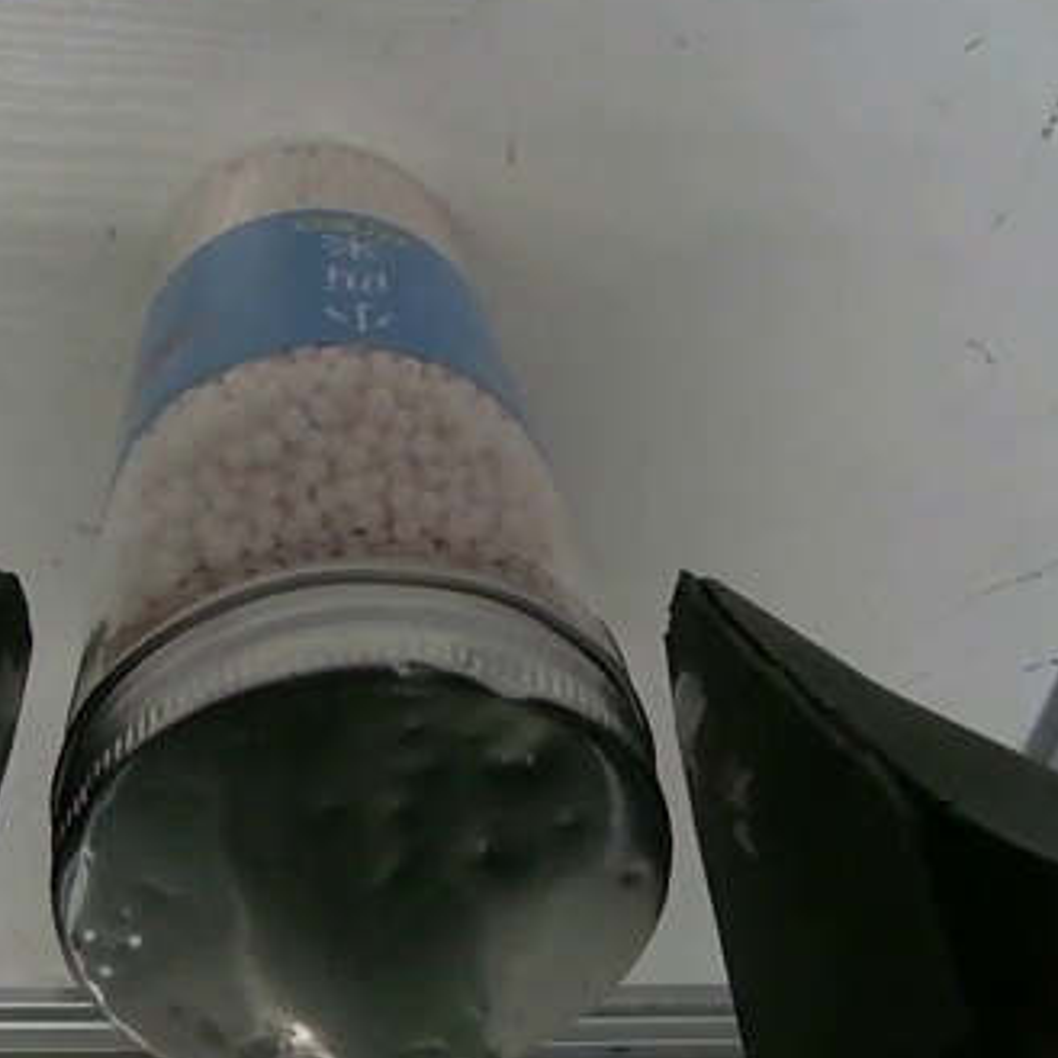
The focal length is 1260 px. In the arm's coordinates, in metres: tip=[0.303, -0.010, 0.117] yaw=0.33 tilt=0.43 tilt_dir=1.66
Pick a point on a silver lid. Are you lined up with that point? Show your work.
Silver lid: pixel (368, 828)
Where the gripper would land: (346, 599)
Offset right in the picture ≈ -0.002 m
Offset up in the picture ≈ 0.005 m (measured parallel to the ground, though from here the point appears below the landing spot)
Picture right, in the arm's axes = (cos(yaw), sin(yaw)) = (cos(0.33), sin(0.33)) = (0.946, 0.324)
Picture up, in the arm's axes = (-sin(yaw), cos(yaw)) = (-0.324, 0.946)
Move = offset right · picture right + offset up · picture up = -0.002 · (0.946, 0.324) + 0.005 · (-0.324, 0.946) = (-0.004, 0.004) m
Goal = tip + move = (0.303, -0.010) + (-0.004, 0.004) = (0.299, -0.006) m
Length of the move = √((-0.004)² + 0.004²) = 0.006 m
Lined up (within 0.02 m)? 0.006 < 0.02, so yes
